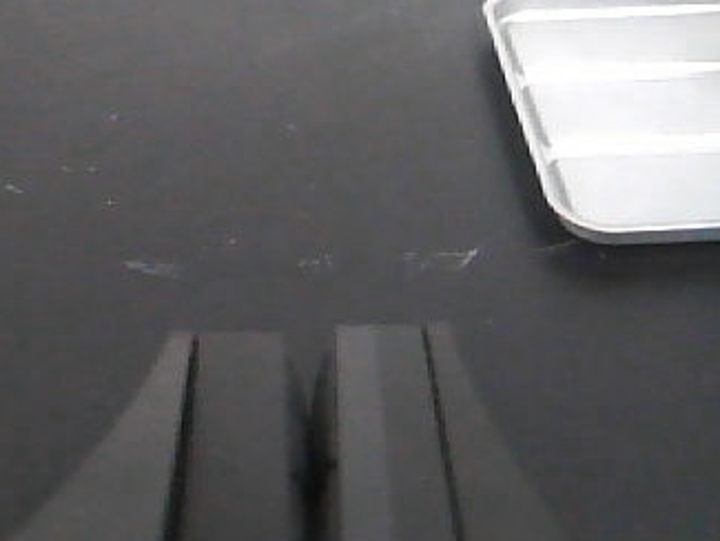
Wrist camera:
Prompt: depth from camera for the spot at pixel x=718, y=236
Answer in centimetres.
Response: 33 cm

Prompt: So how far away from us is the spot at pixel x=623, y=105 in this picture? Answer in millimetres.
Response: 387 mm

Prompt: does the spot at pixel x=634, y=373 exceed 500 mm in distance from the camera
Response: no

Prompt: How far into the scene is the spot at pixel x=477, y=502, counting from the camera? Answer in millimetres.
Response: 91 mm

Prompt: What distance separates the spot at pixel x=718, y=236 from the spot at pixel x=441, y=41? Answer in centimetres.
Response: 14 cm

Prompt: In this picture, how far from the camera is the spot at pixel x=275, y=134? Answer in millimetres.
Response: 380 mm

